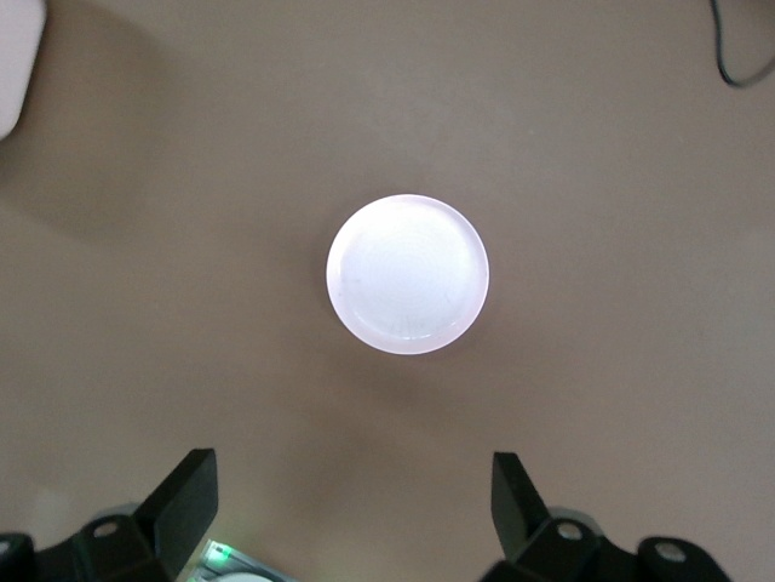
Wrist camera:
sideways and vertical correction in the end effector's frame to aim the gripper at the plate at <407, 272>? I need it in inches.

1.4 right, then 1.5 up

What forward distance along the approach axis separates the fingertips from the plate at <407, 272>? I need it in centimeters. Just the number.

39.3

